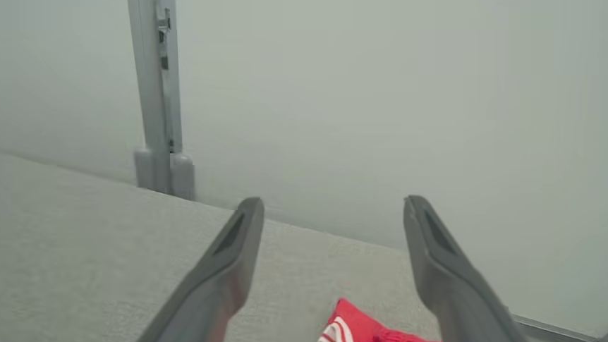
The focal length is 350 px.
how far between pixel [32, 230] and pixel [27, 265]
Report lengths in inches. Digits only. 2.1
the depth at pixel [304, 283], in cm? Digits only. 34.5
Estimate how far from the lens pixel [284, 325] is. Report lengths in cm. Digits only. 30.0
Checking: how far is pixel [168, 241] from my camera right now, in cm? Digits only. 37.1
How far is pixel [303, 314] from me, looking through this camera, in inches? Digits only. 12.3
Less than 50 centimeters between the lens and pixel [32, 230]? yes
